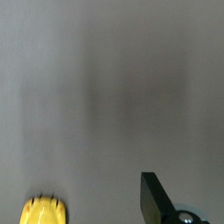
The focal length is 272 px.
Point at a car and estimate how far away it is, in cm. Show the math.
Location: (42, 221)
Opposite edges: (20, 217), (68, 217)
Span in the image = 68 − 20 = 48 px
True span ≈ 4.5 cm
Depth = focal length × true span / span in the image = 272 × 4.5 / 48 = 25.5 cm
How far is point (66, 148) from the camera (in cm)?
26.6
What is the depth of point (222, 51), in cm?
25.9
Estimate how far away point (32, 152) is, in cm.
26.5
